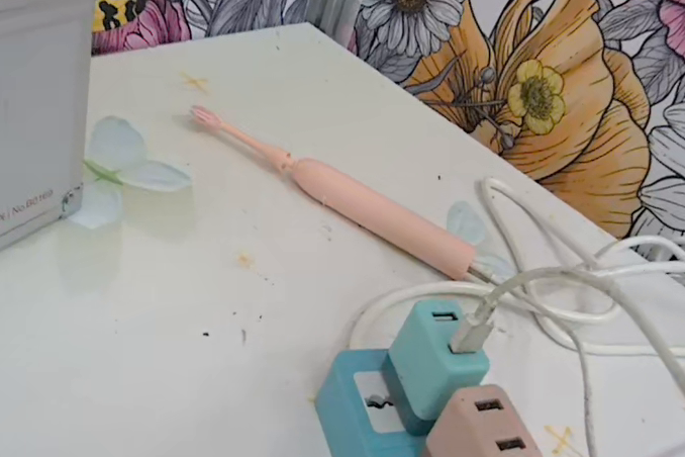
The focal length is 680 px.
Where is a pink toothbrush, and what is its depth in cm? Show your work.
Pixel: (337, 189)
Edges: (194, 109), (470, 266)
Size in pixels = sqrt((470 - 194)^2 + (266 - 109)^2) = 318 px
Real size: about 22.4 cm
Depth = focal length * real size / size in pixels = 680 * 22.4 / 318 = 47.9 cm
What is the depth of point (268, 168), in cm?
49.1
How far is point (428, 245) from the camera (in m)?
0.461
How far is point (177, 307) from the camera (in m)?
0.368
